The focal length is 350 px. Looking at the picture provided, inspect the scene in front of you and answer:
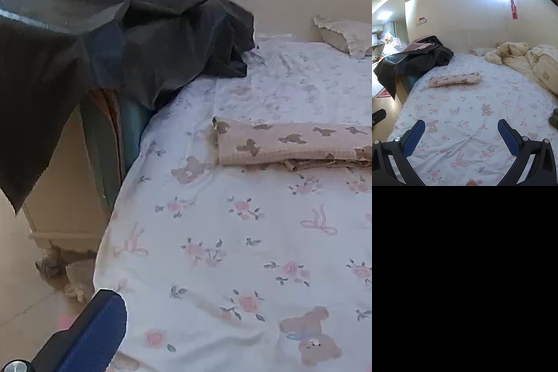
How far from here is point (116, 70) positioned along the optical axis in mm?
458

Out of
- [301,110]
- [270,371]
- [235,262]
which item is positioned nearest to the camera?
[270,371]

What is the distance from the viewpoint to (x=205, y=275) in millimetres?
366

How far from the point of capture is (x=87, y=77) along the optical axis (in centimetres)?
43.2

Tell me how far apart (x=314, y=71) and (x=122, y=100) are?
2.546 feet

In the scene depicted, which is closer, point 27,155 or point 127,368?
point 127,368

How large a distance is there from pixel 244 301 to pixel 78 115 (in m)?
0.379

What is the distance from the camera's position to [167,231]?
1.428 ft

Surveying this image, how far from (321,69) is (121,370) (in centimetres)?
108.2

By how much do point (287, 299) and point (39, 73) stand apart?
1.506 feet

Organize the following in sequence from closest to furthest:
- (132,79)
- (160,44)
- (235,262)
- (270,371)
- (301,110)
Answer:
(270,371), (235,262), (132,79), (160,44), (301,110)

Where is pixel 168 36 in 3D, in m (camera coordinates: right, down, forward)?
(-0.049, -0.312, 0.695)

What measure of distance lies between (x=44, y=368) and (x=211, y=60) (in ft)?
3.115

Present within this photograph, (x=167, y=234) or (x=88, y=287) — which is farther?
(x=88, y=287)

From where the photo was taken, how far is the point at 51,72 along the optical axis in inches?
18.48

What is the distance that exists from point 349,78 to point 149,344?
98.3 cm

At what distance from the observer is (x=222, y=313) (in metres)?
0.324

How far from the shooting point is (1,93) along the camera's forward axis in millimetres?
537

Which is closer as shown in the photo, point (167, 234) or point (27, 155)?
point (167, 234)

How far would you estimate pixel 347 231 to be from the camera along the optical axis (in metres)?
0.417

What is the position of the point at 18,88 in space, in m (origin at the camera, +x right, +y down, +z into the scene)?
(-0.280, -0.155, 0.513)

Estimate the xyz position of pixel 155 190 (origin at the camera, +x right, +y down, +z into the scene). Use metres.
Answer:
(-0.044, 0.006, 0.503)

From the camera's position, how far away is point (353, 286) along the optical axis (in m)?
0.340
